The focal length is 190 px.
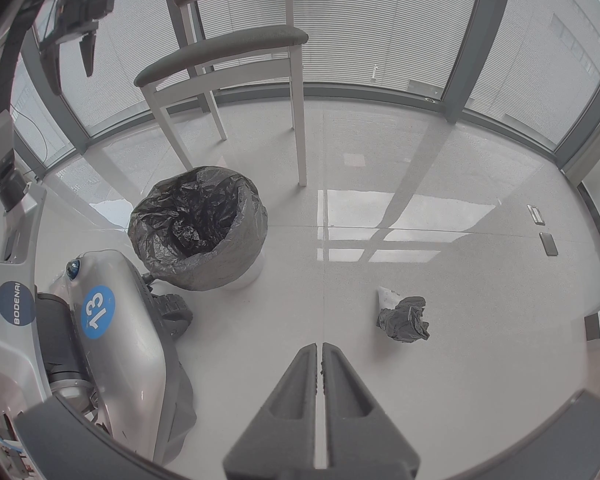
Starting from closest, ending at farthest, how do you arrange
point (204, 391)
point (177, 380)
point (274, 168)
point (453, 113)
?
1. point (177, 380)
2. point (204, 391)
3. point (274, 168)
4. point (453, 113)

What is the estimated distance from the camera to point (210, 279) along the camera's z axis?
309 millimetres

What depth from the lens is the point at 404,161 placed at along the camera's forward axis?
683 millimetres

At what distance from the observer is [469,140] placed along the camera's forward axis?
772mm

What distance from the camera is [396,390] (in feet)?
1.13

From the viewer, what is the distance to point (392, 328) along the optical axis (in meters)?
0.33

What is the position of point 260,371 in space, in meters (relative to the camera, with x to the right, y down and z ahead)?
(-0.100, 0.314, 0.397)

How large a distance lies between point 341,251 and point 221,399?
506 mm

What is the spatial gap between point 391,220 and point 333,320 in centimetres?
35.5

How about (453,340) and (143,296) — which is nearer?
(143,296)

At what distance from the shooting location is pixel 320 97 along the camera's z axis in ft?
3.16

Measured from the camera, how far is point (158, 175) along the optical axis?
0.75m

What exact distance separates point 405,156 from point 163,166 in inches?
43.00

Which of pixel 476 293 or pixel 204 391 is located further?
pixel 476 293

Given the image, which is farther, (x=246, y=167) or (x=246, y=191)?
(x=246, y=167)

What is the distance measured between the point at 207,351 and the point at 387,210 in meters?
0.67

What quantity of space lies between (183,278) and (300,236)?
341mm

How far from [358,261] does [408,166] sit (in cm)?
48.2

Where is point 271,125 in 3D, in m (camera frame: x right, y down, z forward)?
(-0.144, -0.547, 0.838)

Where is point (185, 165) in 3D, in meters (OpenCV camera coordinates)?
(-0.339, -0.219, 0.499)

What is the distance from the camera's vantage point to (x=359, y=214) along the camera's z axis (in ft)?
1.89

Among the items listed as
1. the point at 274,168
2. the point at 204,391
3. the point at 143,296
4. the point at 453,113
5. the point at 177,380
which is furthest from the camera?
the point at 453,113

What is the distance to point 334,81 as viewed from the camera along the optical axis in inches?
36.43
